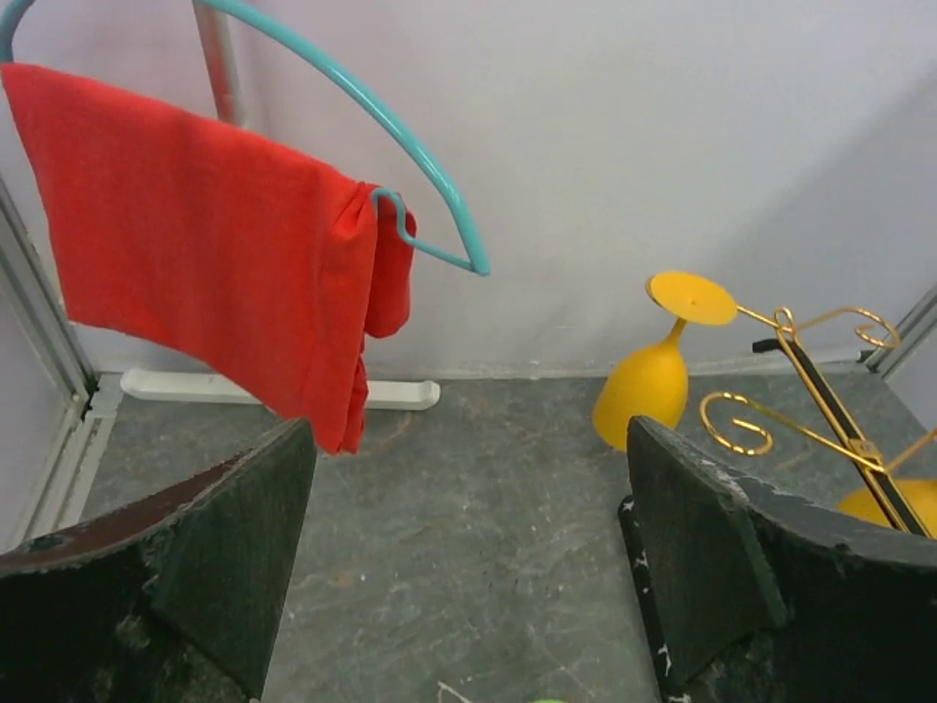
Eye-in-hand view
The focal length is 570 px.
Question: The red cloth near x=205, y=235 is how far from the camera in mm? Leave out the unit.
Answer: 396

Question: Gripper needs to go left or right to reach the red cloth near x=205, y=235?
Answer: left

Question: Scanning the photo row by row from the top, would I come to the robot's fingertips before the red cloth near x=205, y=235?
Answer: no

